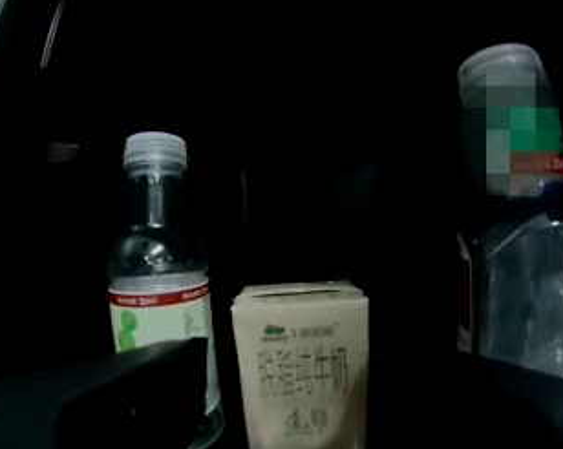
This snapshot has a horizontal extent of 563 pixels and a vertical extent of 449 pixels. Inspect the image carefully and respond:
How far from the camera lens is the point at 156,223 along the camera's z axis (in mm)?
158

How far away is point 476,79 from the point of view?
0.322 feet

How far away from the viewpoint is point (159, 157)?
0.521ft

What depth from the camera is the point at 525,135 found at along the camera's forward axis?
0.09 m

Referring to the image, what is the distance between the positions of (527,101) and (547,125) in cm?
1.3

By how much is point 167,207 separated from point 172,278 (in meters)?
0.04

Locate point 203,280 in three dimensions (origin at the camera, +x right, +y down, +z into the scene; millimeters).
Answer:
(-46, 33, 159)

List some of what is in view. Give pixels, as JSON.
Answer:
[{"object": "small beige carton", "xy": [300, 386]}, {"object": "clear bottle", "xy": [156, 258]}]

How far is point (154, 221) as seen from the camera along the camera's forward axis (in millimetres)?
158

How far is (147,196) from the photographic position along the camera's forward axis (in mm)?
160

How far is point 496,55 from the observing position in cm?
8.9

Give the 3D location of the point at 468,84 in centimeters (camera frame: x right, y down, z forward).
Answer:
(8.7, -6.5, 10.3)

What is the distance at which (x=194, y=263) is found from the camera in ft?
0.51
